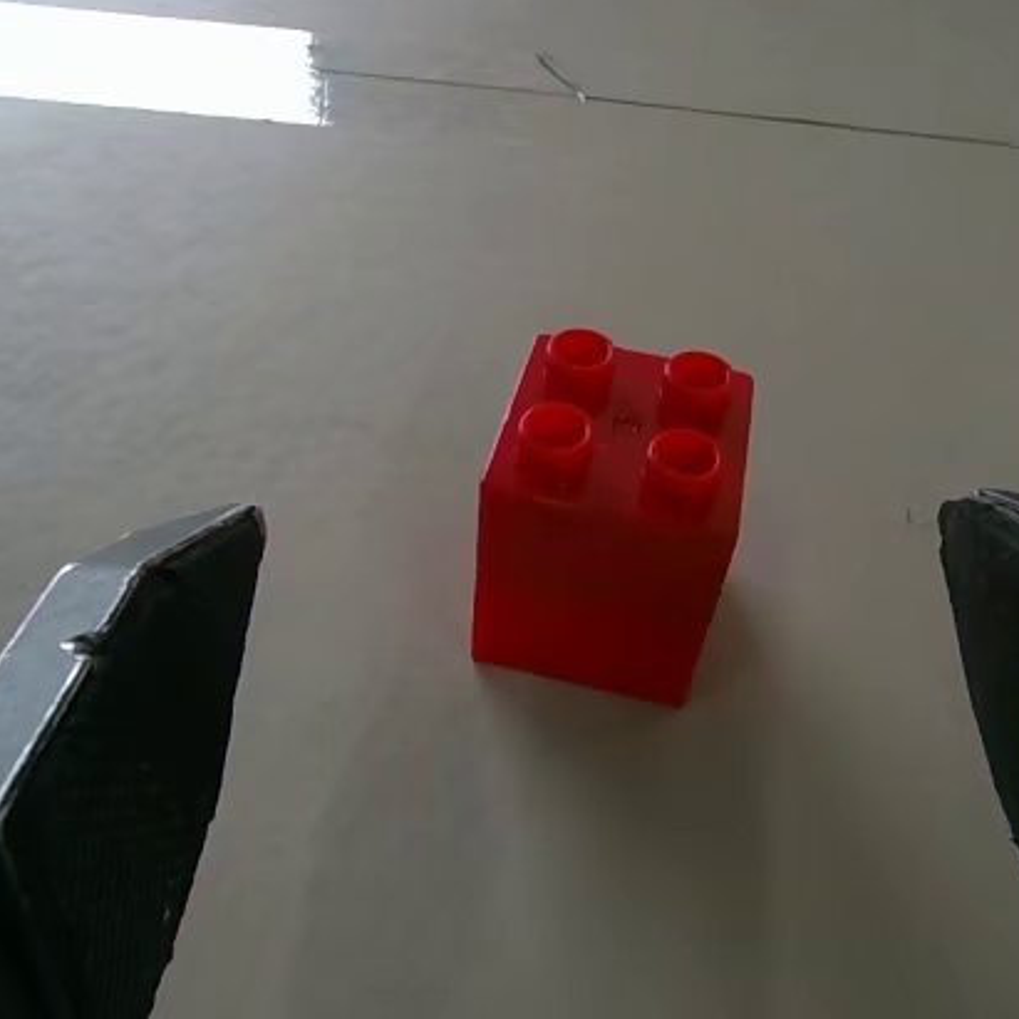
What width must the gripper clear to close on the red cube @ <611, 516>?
3.0 centimetres

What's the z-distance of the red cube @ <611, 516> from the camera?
11.5 centimetres

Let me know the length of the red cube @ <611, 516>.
4.5 centimetres

